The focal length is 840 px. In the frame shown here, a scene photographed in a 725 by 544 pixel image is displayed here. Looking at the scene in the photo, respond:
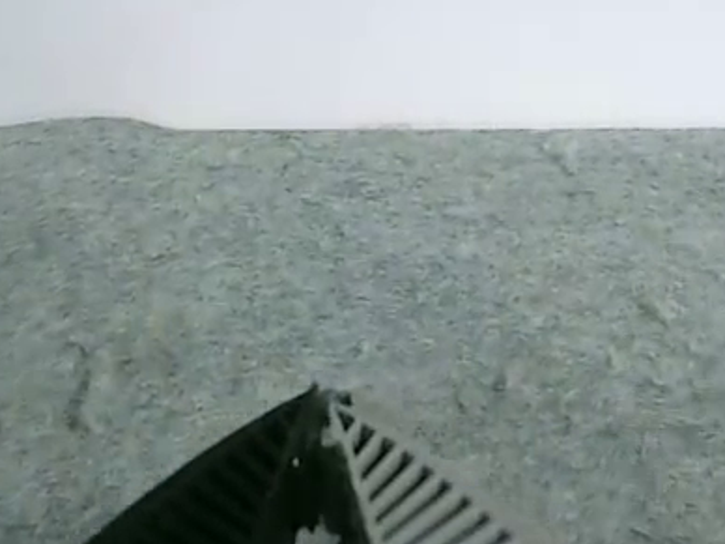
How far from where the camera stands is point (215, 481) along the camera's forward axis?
0.110m

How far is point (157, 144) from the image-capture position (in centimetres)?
42.9

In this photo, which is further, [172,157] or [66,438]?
[172,157]

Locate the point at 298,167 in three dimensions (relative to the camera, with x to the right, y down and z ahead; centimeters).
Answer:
(-3.2, -5.1, 41.4)

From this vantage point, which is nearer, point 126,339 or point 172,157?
point 126,339

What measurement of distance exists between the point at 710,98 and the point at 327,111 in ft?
0.674

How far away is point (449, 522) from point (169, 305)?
239 mm

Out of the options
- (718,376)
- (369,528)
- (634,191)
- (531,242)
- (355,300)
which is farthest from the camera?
(634,191)

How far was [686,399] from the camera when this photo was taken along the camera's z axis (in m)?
0.288

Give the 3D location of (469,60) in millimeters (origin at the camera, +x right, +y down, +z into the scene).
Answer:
(55, -109, 436)

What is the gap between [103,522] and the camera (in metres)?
0.242

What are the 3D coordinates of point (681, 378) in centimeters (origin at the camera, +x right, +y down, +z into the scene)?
(11.2, 3.7, 29.6)

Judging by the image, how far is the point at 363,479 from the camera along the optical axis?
0.111 meters

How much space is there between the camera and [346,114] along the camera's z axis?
451 mm

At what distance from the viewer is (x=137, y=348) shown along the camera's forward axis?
303mm

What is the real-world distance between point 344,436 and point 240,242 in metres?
0.247

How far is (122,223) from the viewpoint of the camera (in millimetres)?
370

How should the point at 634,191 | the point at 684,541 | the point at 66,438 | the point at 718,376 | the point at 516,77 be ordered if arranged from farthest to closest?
the point at 516,77 > the point at 634,191 > the point at 718,376 > the point at 66,438 > the point at 684,541

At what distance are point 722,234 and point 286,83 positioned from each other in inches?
8.81

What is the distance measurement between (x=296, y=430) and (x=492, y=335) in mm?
199

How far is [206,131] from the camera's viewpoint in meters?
0.441

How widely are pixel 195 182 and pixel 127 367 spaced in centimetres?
12.9

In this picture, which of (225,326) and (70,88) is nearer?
(225,326)
